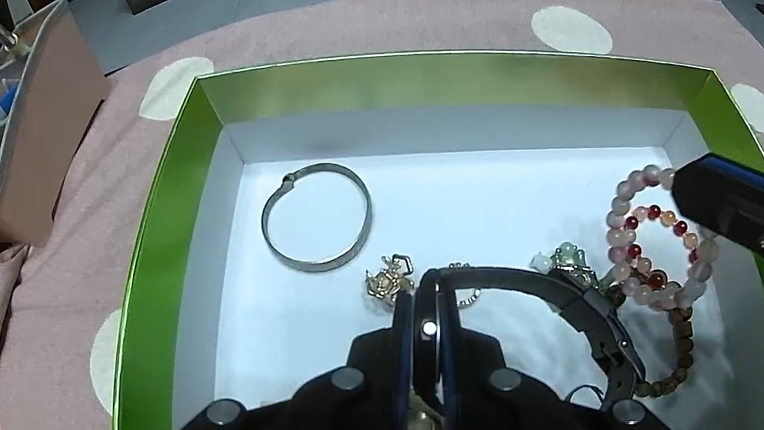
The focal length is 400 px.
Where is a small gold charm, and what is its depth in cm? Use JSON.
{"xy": [384, 284], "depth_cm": 17.2}
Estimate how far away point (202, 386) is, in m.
0.145
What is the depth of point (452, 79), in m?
0.178
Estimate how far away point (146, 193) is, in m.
0.214
